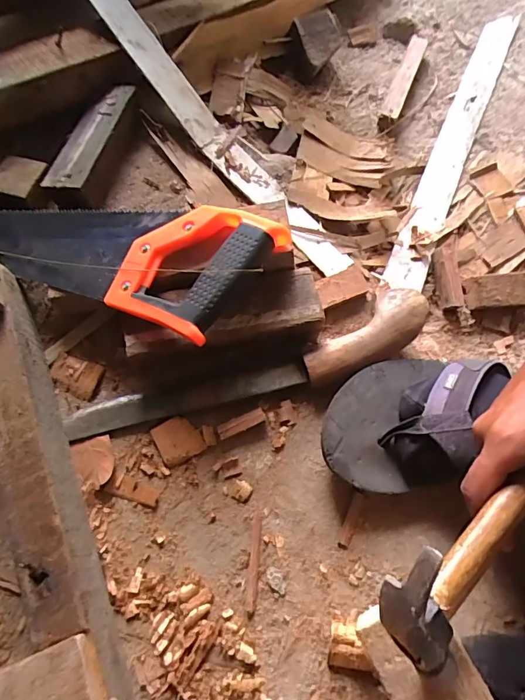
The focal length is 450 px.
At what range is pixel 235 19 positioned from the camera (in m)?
0.567

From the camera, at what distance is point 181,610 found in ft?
1.128

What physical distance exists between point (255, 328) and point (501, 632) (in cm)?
30.3

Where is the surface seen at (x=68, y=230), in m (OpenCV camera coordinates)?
(-0.185, -0.114, 0.425)

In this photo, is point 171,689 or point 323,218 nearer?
point 171,689

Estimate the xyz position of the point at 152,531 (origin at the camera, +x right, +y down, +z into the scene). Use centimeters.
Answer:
(-9.2, 15.0, 36.9)

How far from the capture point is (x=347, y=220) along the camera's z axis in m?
0.490

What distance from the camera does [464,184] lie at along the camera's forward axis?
55.4 centimetres

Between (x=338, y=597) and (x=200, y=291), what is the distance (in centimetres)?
26.6

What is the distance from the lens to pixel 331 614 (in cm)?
34.6

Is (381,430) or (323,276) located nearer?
(381,430)

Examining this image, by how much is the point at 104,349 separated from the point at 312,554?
263 mm

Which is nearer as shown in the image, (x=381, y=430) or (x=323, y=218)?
(x=381, y=430)

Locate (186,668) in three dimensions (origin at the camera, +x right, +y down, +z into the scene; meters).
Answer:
(-0.056, 0.234, 0.327)

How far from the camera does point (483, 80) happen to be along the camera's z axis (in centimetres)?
62.2

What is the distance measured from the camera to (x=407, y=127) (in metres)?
0.593

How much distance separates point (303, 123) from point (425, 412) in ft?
1.308

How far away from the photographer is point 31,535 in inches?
12.20

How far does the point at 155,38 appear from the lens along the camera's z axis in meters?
0.522

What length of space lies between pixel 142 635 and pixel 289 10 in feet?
2.446

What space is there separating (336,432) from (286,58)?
52.2 centimetres

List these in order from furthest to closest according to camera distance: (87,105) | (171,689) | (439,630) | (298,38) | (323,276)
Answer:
(298,38), (87,105), (323,276), (171,689), (439,630)

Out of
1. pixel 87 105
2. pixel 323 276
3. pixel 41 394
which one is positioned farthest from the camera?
pixel 87 105
